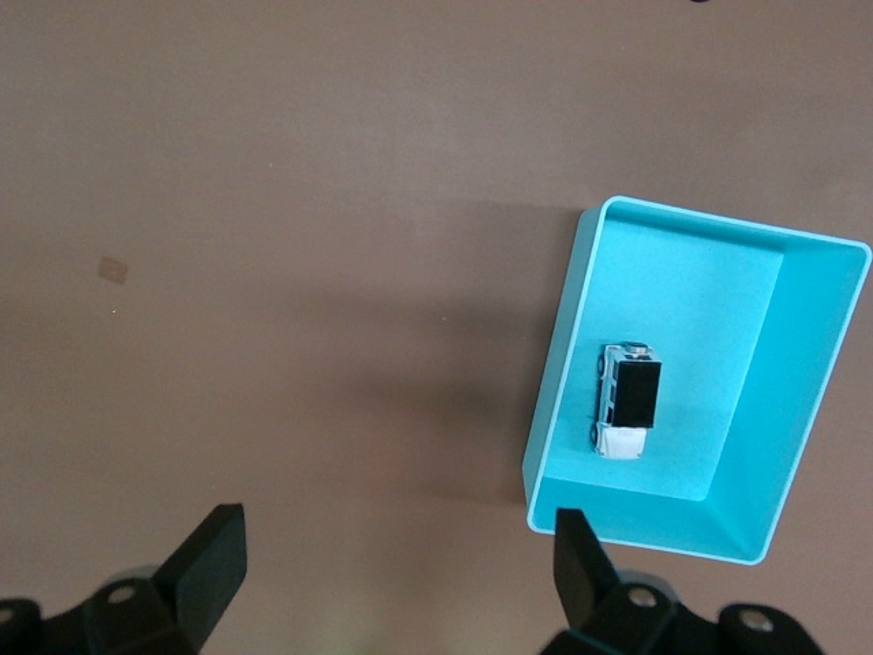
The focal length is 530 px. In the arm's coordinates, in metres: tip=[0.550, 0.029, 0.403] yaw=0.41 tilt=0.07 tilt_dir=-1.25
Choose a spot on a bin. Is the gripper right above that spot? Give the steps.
Bin: pixel (553, 396)
Going straight down, the gripper lands at: (428, 315)
Gap right in the picture: about 0.119 m
Gap up in the picture: about -0.068 m
Picture right, in the arm's axes = (cos(yaw), sin(yaw)) = (cos(0.41), sin(0.41)) = (0.917, 0.399)
Picture up, in the arm's axes = (-sin(yaw), cos(yaw)) = (-0.399, 0.917)
Move = gap right * picture right + gap up * picture up = 0.119 * (0.917, 0.399) + (-0.068) * (-0.399, 0.917) = (0.136, -0.015) m
Target = tip + move = (0.550, 0.029) + (0.136, -0.015) = (0.686, 0.014) m
Length of the move = sqrt(0.136^2 + (-0.015)^2) = 0.137 m
Lined up (within 0.02 m)? 0.137 >= 0.02, so no
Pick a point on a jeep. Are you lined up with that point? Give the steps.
Jeep: pixel (628, 399)
Going straight down, the gripper lands at: (428, 315)
Gap right in the picture: about 0.200 m
Gap up in the picture: about -0.081 m
Picture right, in the arm's axes = (cos(yaw), sin(yaw)) = (cos(0.41), sin(0.41)) = (0.917, 0.399)
Picture up, in the arm's axes = (-sin(yaw), cos(yaw)) = (-0.399, 0.917)
Move = gap right * picture right + gap up * picture up = 0.200 * (0.917, 0.399) + (-0.081) * (-0.399, 0.917) = (0.216, 0.006) m
Target = tip + move = (0.550, 0.029) + (0.216, 0.006) = (0.766, 0.035) m
Length of the move = sqrt(0.216^2 + 0.006^2) = 0.216 m
Lined up (within 0.02 m)? 0.216 >= 0.02, so no
